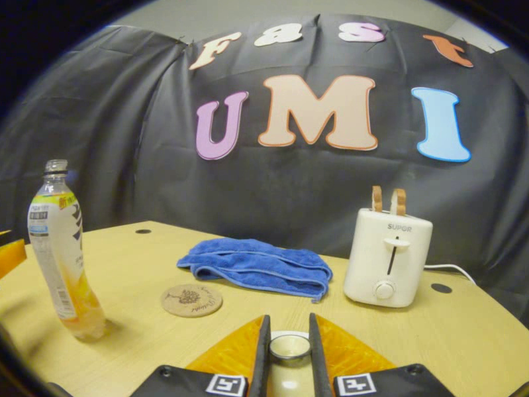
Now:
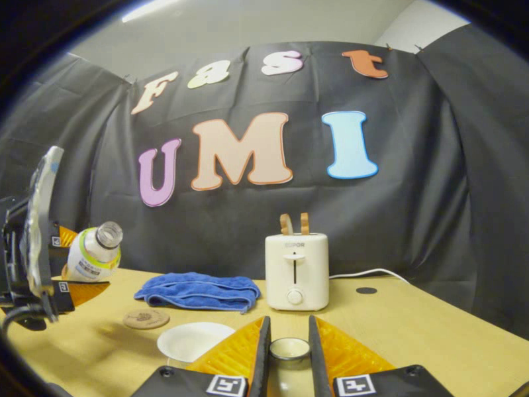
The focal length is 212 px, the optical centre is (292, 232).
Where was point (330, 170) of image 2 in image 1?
[420, 146]
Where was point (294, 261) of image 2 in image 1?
[395, 247]
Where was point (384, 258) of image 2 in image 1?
[463, 254]
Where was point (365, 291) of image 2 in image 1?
[440, 290]
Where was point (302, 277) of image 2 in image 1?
[398, 268]
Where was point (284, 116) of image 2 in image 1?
[370, 82]
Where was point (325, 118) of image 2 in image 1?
[415, 91]
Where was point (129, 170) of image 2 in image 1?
[185, 121]
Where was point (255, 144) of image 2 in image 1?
[336, 105]
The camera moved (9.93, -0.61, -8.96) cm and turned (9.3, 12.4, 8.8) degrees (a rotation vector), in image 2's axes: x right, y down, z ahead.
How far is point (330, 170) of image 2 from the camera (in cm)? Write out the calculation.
Match in image 1: (420, 146)
Lens distortion: too large to triangulate
Depth ≈ 77.5 cm
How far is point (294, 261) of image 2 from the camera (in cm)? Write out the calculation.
Match in image 1: (395, 247)
Lens distortion: too large to triangulate
Depth ≈ 43.3 cm
